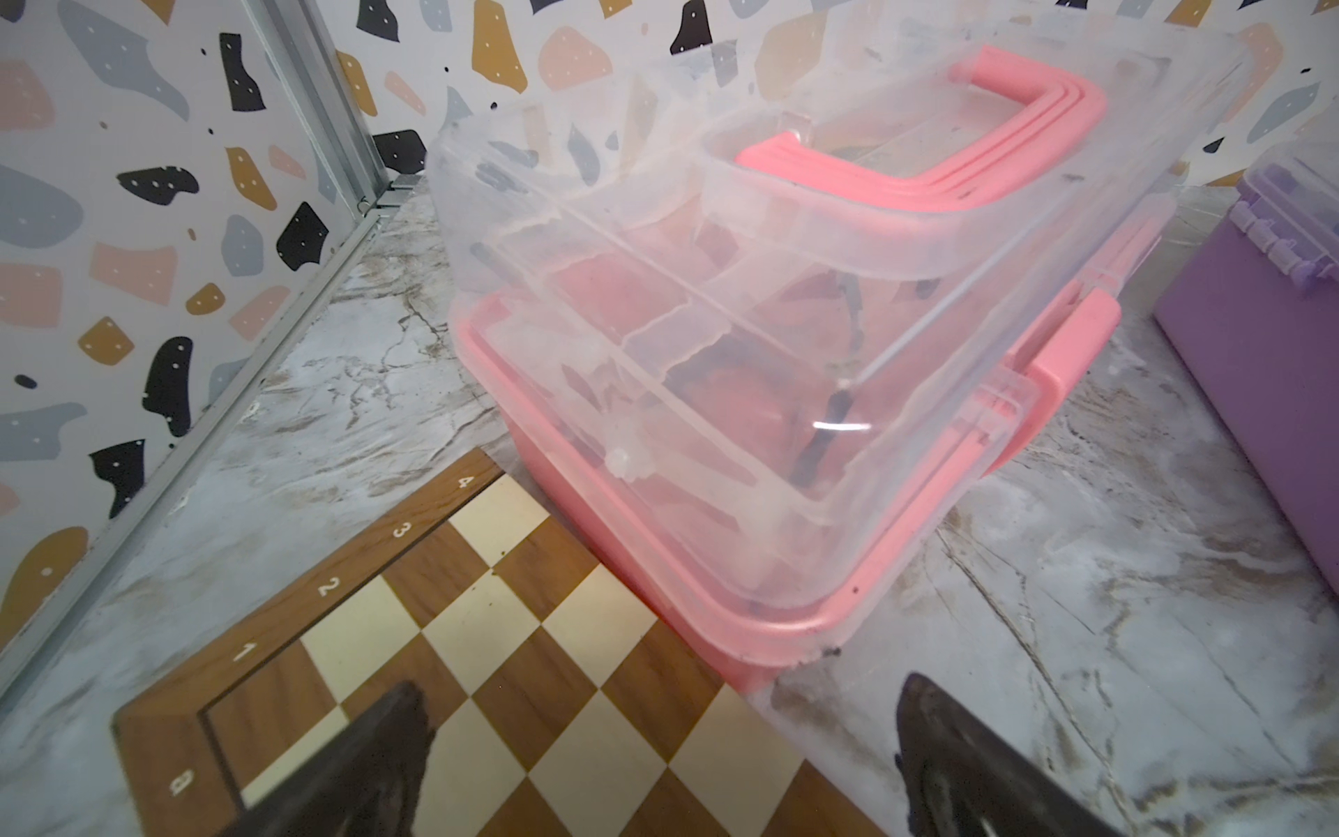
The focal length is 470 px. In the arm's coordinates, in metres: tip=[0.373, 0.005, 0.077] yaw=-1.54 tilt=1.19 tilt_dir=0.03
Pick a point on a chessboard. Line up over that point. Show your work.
Chessboard: at (472, 653)
Going straight down, the gripper lands at: (663, 741)
Offset right in the picture: about -0.056 m
Offset up in the picture: about 0.022 m
Picture right, in the arm's axes = (cos(yaw), sin(yaw)) = (cos(-1.54), sin(-1.54)) = (0.031, -1.000)
Picture up, in the arm's axes = (-sin(yaw), cos(yaw)) = (1.000, 0.031)
Move = offset right * picture right + offset up * picture up = -0.056 * (0.031, -1.000) + 0.022 * (1.000, 0.031) = (0.020, 0.057) m
New position = tip + move = (0.373, 0.005) + (0.020, 0.057) = (0.393, 0.062) m
Length of the move = sqrt(0.020^2 + 0.057^2) = 0.060 m
Already lined up (within 0.02 m)? 0.060 >= 0.02, so no
